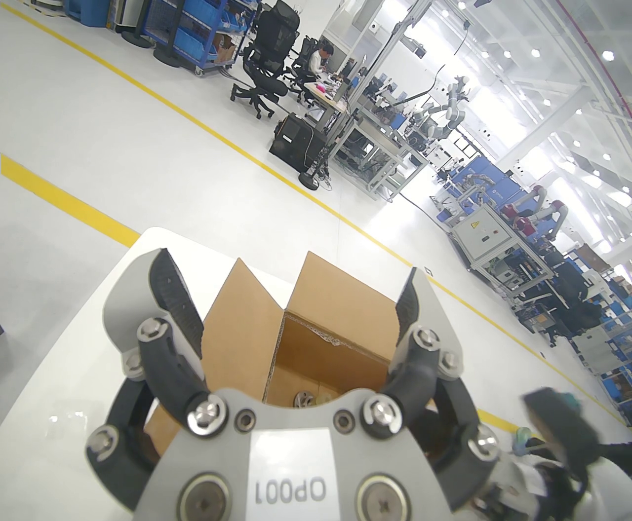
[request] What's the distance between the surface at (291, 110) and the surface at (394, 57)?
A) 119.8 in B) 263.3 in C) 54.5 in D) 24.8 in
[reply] A
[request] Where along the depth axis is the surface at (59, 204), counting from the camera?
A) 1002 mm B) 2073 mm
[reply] A
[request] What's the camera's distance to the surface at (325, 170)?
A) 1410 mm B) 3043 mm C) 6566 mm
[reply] B
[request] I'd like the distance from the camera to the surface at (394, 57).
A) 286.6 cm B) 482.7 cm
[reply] B
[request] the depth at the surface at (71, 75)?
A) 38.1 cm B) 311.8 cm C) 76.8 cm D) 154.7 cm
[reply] D
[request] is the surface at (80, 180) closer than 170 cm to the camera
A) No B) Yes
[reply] B
